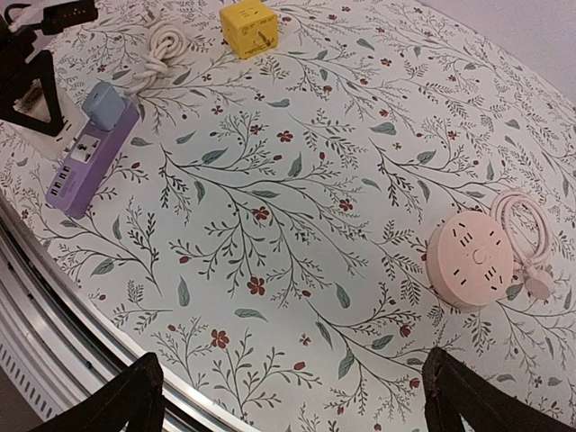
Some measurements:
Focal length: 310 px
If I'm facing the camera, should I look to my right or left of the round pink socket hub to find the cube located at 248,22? right
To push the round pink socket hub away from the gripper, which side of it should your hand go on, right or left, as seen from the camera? left
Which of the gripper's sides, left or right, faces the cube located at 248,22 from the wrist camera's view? left
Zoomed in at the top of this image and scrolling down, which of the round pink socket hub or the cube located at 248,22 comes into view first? the cube
